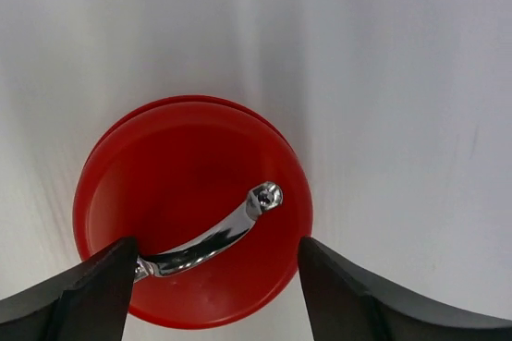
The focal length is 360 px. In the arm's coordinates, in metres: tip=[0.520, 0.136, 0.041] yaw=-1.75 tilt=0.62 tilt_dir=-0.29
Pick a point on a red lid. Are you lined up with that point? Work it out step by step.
Red lid: at (180, 162)
Spot straight below the gripper: (215, 246)
Gap right in the image ≈ -0.012 m
Gap up in the image ≈ 0.035 m
Image right, in the arm's axes = (cos(yaw), sin(yaw)) = (cos(-1.75), sin(-1.75)) = (-0.178, -0.984)
Image up, in the arm's axes = (-sin(yaw), cos(yaw)) = (0.984, -0.178)
Move = gap right × image right + gap up × image up = -0.012 × (-0.178, -0.984) + 0.035 × (0.984, -0.178) = (0.037, 0.006) m
Target = tip + move = (0.520, 0.136) + (0.037, 0.006) = (0.557, 0.142) m
Length of the move = √(0.037² + 0.006²) = 0.037 m
Lined up (within 0.02 m)? 0.037 ≥ 0.02, so no
